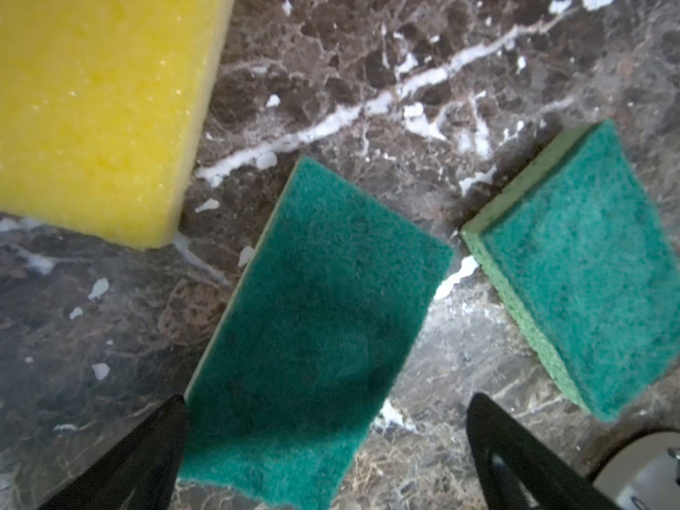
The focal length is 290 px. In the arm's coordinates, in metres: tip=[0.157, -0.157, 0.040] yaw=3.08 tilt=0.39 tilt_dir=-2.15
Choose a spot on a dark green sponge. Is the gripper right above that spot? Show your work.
Dark green sponge: pixel (313, 330)
Spot straight below the gripper: (315, 388)
Offset right in the image ≈ -0.001 m
Offset up in the image ≈ 0.021 m
Image right, in the arm's axes = (cos(yaw), sin(yaw)) = (cos(3.08), sin(3.08)) = (-0.998, 0.062)
Image up, in the arm's axes = (-sin(yaw), cos(yaw)) = (-0.062, -0.998)
Move = offset right × image right + offset up × image up = -0.001 × (-0.998, 0.062) + 0.021 × (-0.062, -0.998) = (0.000, -0.021) m
New position = tip + move = (0.157, -0.157) + (0.000, -0.021) = (0.157, -0.178) m
Distance to move = √(0.000² + (-0.021)²) = 0.021 m
Lined up (within 0.02 m)? 0.021 ≥ 0.02, so no
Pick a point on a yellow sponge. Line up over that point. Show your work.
Yellow sponge: pixel (57, 111)
Spot straight below the gripper: (315, 388)
Offset right in the image ≈ -0.073 m
Offset up in the image ≈ 0.088 m
Image right, in the arm's axes = (cos(yaw), sin(yaw)) = (cos(3.08), sin(3.08)) = (-0.998, 0.062)
Image up, in the arm's axes = (-sin(yaw), cos(yaw)) = (-0.062, -0.998)
Move = offset right × image right + offset up × image up = -0.073 × (-0.998, 0.062) + 0.088 × (-0.062, -0.998) = (0.067, -0.092) m
New position = tip + move = (0.157, -0.157) + (0.067, -0.092) = (0.224, -0.249) m
Distance to move = √(0.067² + (-0.092)²) = 0.114 m
Lined up already (within 0.02 m)? 0.114 ≥ 0.02, so no
